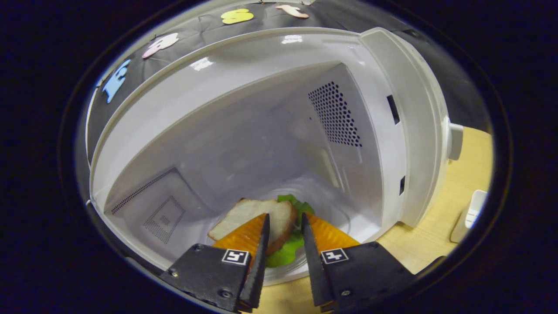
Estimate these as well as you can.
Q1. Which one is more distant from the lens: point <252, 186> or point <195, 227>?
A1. point <252, 186>

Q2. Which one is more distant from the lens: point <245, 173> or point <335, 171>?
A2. point <245, 173>

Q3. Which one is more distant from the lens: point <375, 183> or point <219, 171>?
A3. point <219, 171>

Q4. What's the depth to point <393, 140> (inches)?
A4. roughly 3.1 inches

